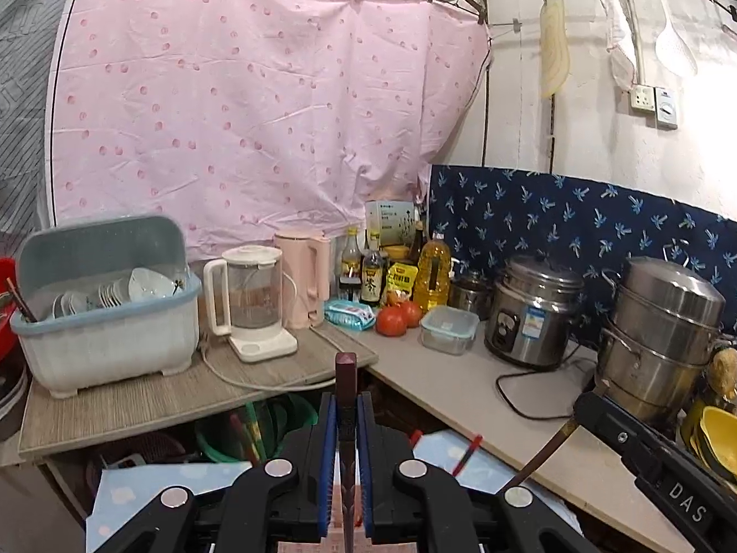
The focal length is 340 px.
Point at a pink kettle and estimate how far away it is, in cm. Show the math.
Position in the image: (306, 280)
Endpoints: (302, 231), (311, 325)
Apparent size = sqrt((311 - 302)**2 + (325 - 231)**2) = 94 px
True size ~ 25.1 cm
Depth = focal length * true size / apparent size = 340 * 25.1 / 94 = 90.8 cm
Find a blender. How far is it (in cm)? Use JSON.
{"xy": [250, 308], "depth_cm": 75.4}
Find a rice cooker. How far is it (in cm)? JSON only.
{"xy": [534, 308], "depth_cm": 74.9}
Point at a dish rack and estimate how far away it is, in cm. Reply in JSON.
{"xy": [106, 318], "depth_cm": 49.2}
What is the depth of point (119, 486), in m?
0.422
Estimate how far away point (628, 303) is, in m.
0.507
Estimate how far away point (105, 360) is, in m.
0.525
